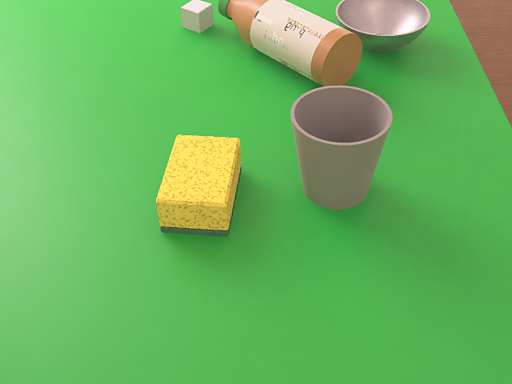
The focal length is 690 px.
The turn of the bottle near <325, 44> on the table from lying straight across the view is 48 deg.
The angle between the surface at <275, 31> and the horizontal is 58 deg.
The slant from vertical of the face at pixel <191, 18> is 0 deg.
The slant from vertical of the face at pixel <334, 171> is 9 deg.
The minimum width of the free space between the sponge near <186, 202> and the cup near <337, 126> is 5.0 cm.
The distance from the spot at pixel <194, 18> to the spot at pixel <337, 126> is 27.8 cm.
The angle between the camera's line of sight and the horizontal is 42 deg.
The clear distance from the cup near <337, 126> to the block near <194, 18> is 26.3 cm.
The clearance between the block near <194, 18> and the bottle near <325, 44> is 1.5 cm.
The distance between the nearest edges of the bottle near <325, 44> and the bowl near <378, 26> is 1.5 cm.
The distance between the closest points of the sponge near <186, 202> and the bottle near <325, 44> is 13.2 cm.
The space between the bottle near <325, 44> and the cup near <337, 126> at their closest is 9.9 cm.
